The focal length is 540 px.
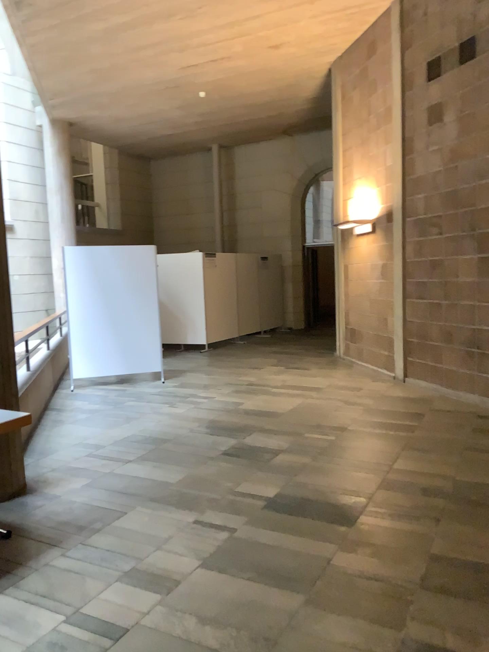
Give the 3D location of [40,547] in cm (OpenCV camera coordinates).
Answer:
(-114, 125, 303)

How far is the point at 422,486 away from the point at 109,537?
2.08 metres

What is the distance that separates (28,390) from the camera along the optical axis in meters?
4.28

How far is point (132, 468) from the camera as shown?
4180 mm

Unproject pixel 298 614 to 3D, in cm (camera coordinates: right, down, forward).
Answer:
(23, 128, 239)

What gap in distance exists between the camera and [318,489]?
3.71 m

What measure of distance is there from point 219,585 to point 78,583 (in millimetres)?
696

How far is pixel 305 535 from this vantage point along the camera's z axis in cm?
309

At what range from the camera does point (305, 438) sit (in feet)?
15.7

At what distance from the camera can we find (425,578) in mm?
2629

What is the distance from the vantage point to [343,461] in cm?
422

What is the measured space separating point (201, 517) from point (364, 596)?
1178 mm

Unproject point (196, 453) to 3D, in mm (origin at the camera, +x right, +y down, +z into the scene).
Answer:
(-409, 1071, 4484)

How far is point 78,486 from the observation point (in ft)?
12.7

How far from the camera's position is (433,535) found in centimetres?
305
